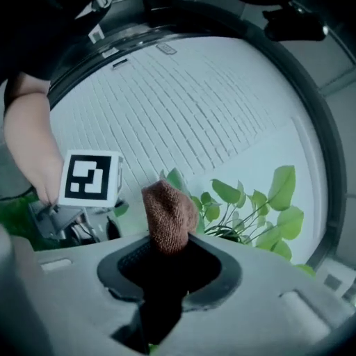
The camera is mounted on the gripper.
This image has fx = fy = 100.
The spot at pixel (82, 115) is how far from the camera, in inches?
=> 22.2
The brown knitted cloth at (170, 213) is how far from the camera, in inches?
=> 3.5
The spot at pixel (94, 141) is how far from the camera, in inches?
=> 22.5
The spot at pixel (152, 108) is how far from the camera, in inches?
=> 23.5
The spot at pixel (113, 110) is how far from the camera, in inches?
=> 22.8
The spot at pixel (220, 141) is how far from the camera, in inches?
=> 24.4
